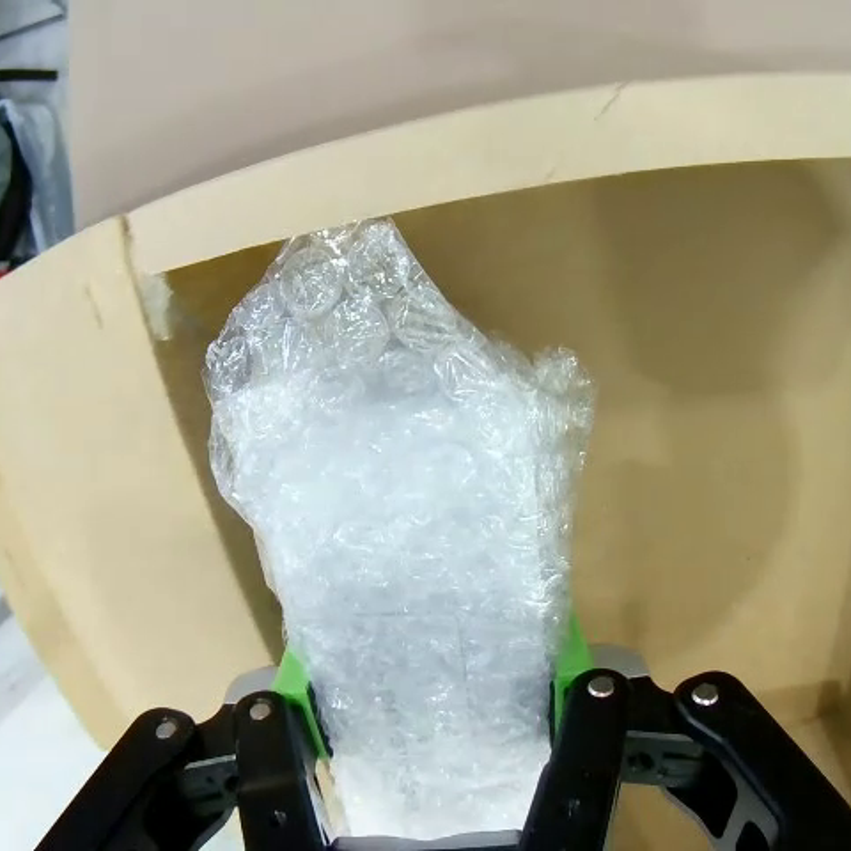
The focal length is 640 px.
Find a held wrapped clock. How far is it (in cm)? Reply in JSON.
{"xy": [398, 515], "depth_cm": 10.3}
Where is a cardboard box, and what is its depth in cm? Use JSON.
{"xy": [708, 355], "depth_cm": 18.1}
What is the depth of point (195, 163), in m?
0.19
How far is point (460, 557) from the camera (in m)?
0.10
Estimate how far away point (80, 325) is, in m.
0.14
